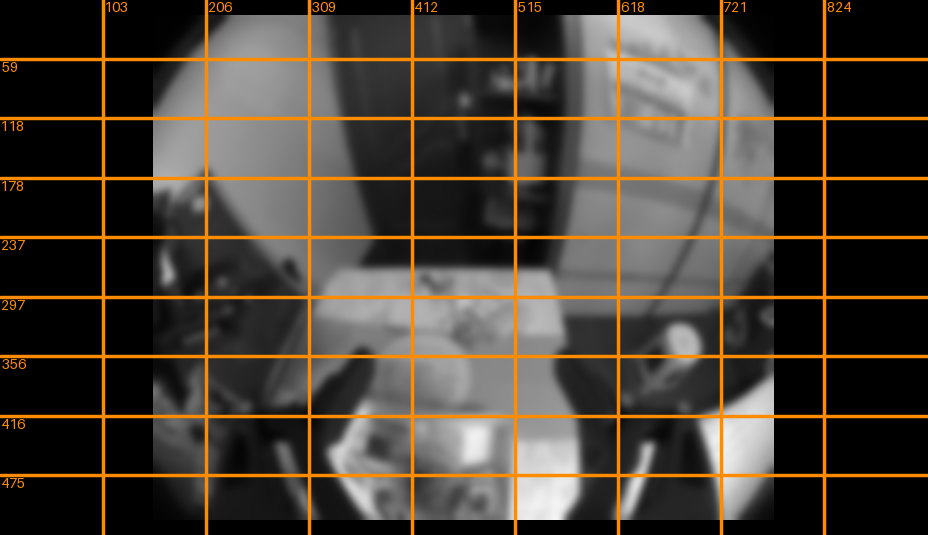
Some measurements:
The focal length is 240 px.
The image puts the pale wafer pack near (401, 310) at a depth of 56 centimeters.
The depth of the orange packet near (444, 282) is 60 centimeters.
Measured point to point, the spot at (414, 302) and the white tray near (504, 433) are 37 centimeters apart.
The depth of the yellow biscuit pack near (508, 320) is 49 centimeters.
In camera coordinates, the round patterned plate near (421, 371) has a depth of 45 centimeters.
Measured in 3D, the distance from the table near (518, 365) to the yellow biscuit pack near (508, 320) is 10 centimeters.
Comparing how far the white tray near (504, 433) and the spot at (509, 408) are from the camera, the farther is the spot at (509, 408).
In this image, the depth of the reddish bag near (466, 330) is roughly 48 centimeters.
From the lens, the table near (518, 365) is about 44 centimeters away.
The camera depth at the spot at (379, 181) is 150 centimeters.
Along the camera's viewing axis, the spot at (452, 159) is 134 centimeters out.
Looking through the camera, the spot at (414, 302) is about 58 centimeters away.
